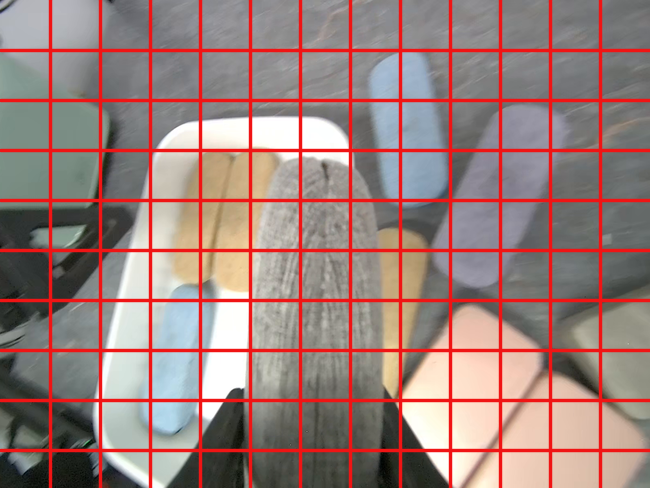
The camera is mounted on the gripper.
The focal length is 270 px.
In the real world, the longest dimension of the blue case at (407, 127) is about 15.9 centimeters.
